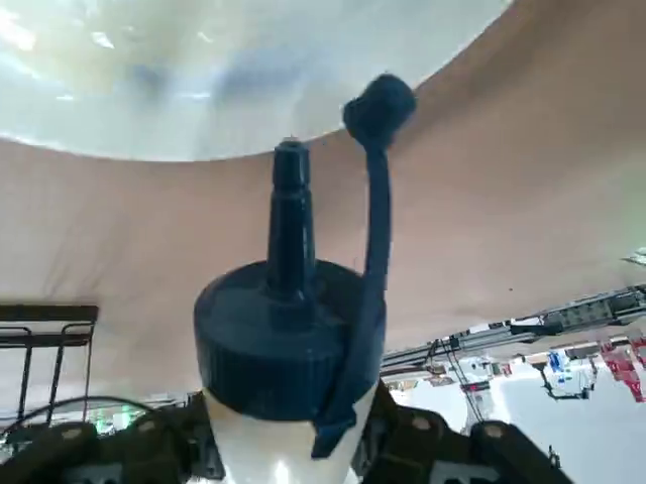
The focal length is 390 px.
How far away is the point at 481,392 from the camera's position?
159.8 centimetres

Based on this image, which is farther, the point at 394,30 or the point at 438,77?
the point at 438,77

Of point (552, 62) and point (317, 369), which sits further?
point (552, 62)

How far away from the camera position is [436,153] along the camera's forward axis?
19.8cm

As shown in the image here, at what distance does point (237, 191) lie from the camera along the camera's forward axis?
0.21 metres

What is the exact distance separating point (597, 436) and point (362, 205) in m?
3.16

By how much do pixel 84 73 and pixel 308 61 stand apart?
67 mm

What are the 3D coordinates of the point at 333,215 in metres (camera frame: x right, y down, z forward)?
(0.005, -0.020, 0.248)

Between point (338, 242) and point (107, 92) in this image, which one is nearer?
point (107, 92)

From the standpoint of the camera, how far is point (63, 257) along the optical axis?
0.25 m

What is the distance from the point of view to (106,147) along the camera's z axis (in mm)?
127

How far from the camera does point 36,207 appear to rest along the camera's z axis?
0.20 metres

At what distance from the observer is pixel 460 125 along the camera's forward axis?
17.9 cm

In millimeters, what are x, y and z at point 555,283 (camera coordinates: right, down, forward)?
(316, 52, 534)

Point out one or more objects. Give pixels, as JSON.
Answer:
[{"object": "transparent sauce bottle", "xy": [287, 353]}]

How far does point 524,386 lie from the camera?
289.1 centimetres

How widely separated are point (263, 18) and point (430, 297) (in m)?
0.45

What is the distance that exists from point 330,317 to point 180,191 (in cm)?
13.7
